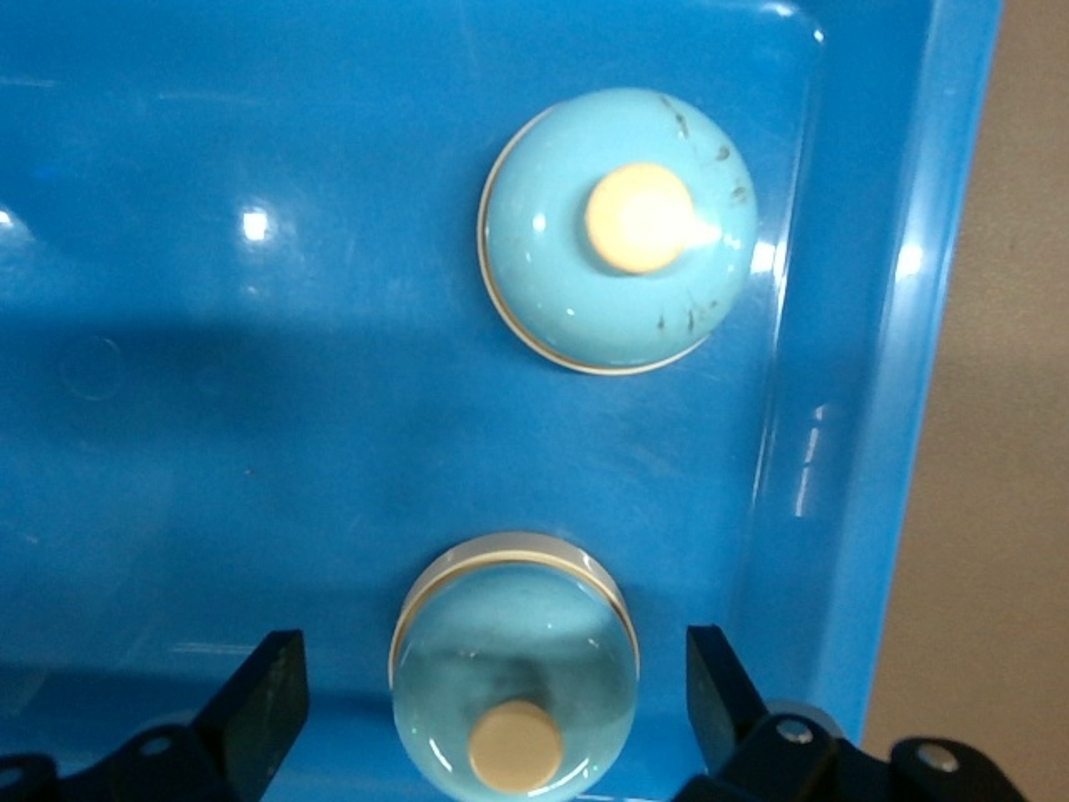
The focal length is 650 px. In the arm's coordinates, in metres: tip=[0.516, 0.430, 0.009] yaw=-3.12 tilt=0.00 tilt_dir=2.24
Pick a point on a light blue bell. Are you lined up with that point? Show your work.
Light blue bell: pixel (515, 660)
Going straight down, the gripper lands at: (495, 639)
Error right in the image ≈ 0.006 m
Error up in the image ≈ 0.007 m, after correcting for the viewing angle (in raw pixels, the point is below the landing spot)
Image right, in the arm's axes = (cos(yaw), sin(yaw)) = (cos(-3.12), sin(-3.12)) = (-1.000, -0.022)
Image up, in the arm's axes = (-sin(yaw), cos(yaw)) = (0.022, -1.000)
Move = error right * image right + error up * image up = 0.006 * (-1.000, -0.022) + 0.007 * (0.022, -1.000) = (-0.006, -0.007) m
New position = tip + move = (0.516, 0.430) + (-0.006, -0.007) = (0.510, 0.423) m
Length of the move = sqrt((-0.006)^2 + (-0.007)^2) = 0.009 m
Lined up (within 0.02 m)? 0.009 < 0.02, so yes
